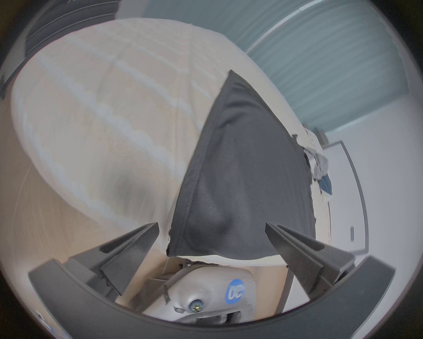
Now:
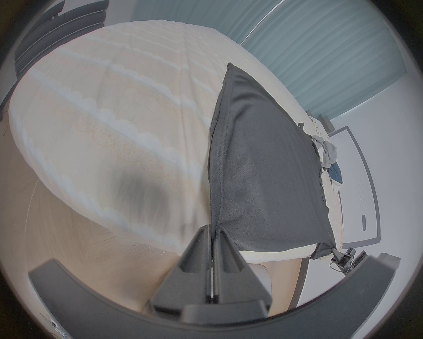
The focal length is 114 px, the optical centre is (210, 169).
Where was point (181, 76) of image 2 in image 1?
[180, 78]
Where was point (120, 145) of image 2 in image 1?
[114, 140]
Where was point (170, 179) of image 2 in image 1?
[157, 177]
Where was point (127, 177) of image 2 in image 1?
[117, 171]
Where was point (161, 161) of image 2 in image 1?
[151, 159]
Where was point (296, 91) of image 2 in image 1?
[295, 102]
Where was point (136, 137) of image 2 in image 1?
[130, 134]
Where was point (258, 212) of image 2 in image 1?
[241, 216]
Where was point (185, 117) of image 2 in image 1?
[178, 120]
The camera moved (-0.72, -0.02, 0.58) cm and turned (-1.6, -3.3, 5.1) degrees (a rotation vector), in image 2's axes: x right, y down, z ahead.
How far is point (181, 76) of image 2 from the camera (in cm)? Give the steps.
Same point in image 1: (180, 78)
Lens distortion: too large to triangulate
Estimated depth ≈ 14.9 cm
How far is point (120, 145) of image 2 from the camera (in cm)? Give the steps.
Same point in image 1: (114, 140)
Lens distortion: too large to triangulate
Estimated depth ≈ 8.5 cm
